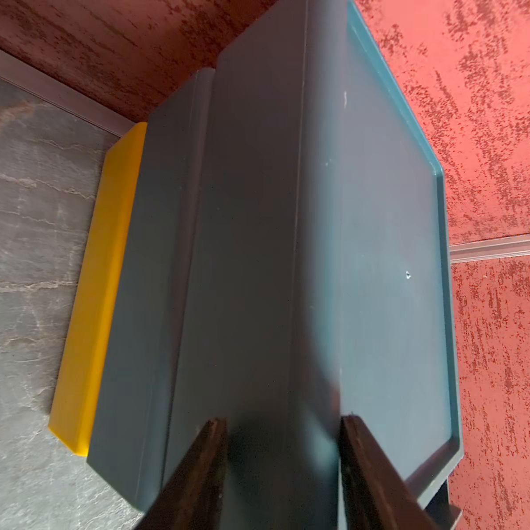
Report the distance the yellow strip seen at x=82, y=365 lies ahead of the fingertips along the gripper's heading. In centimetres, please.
7.5
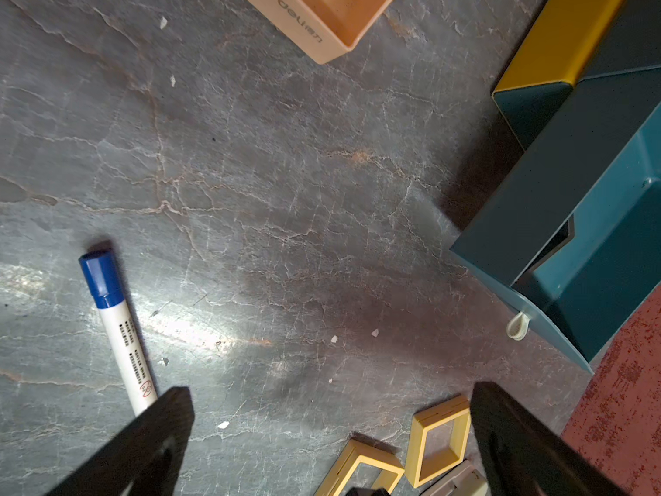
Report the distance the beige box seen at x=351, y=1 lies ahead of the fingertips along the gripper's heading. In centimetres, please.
19.5
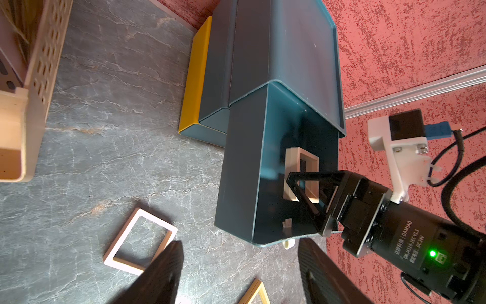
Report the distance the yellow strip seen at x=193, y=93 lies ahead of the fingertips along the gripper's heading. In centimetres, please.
23.8
